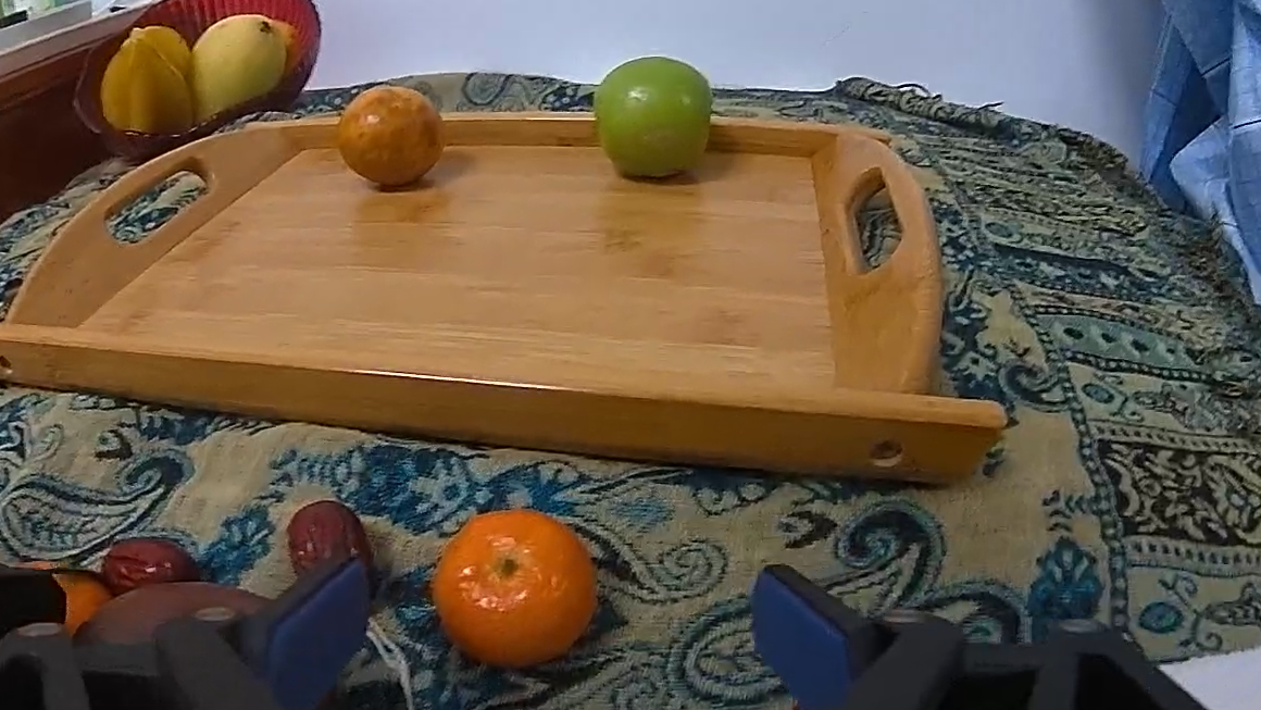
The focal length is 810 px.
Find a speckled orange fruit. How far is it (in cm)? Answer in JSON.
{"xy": [390, 135], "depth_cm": 36.9}
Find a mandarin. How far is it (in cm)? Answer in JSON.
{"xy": [515, 588], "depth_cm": 17.0}
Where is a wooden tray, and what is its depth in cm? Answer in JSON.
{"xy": [464, 260], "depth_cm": 32.3}
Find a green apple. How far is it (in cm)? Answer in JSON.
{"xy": [654, 115], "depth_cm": 35.4}
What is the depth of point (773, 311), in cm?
27.5
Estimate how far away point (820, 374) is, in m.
0.243
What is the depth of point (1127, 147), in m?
0.632
